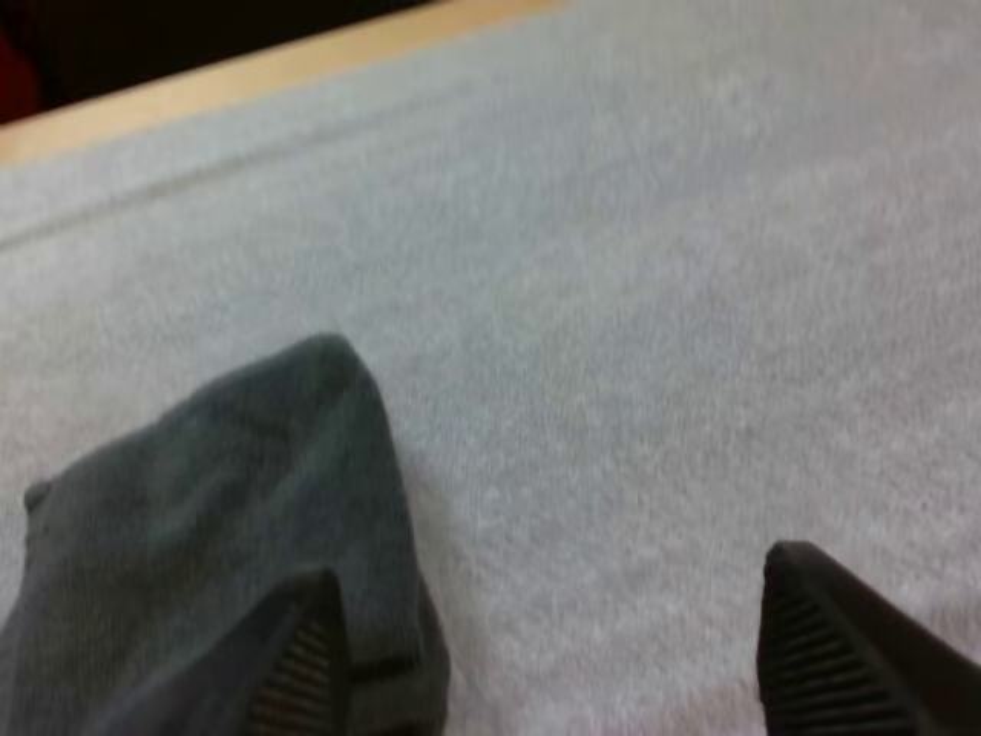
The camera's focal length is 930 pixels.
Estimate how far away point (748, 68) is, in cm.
53.6
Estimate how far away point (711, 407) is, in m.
0.370
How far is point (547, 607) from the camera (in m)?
0.317
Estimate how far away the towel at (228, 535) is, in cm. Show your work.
Real size ≈ 13.1 cm
Edge pixels: (26, 538), (411, 534)
Apparent size = sqrt((411 - 26)^2 + (538 - 534)^2) = 385 px
Distance = focal length * real size / apparent size = 930 * 13.1 / 385 = 31.6 cm
